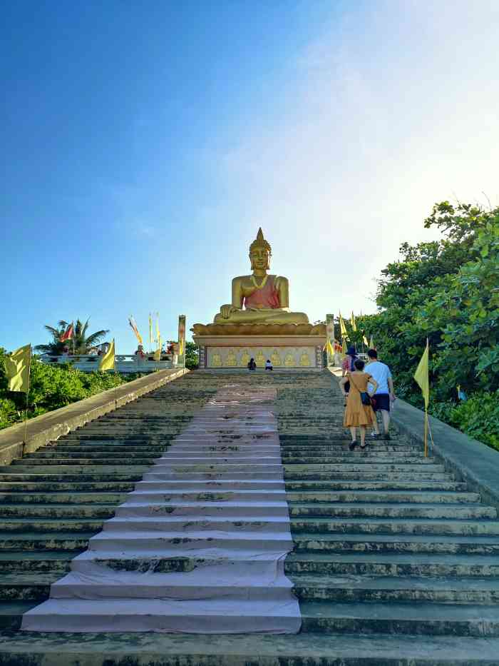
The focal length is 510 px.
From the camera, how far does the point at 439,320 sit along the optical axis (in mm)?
9438

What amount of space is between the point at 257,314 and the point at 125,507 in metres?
14.0

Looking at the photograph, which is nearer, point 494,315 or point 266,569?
point 266,569

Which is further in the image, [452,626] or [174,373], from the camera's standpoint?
[174,373]

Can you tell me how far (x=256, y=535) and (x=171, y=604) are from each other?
3.55 feet

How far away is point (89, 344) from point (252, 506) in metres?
27.8

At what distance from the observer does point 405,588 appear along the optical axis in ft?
12.5

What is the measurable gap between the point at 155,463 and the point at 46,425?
2.37m

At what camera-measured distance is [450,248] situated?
15.4 m

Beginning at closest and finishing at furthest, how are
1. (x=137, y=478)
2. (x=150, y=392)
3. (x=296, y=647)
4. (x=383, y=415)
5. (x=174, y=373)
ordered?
(x=296, y=647)
(x=137, y=478)
(x=383, y=415)
(x=150, y=392)
(x=174, y=373)

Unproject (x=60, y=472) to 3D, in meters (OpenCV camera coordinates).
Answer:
(-2.33, 1.71, 6.24)

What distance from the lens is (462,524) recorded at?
15.5ft

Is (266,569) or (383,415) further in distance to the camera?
(383,415)

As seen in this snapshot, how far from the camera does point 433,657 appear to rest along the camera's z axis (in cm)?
315

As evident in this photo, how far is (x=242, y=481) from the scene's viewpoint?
574 cm

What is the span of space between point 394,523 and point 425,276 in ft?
40.1

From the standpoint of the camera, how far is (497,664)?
3088mm

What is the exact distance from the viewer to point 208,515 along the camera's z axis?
5.03 meters

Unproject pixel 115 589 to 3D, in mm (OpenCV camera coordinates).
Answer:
(-1030, 1967, 3887)

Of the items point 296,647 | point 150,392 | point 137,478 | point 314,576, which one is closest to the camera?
point 296,647

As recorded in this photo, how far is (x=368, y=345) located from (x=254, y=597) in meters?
10.3

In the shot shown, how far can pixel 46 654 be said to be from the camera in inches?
125

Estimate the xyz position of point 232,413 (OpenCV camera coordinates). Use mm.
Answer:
(-310, 1488, 9367)
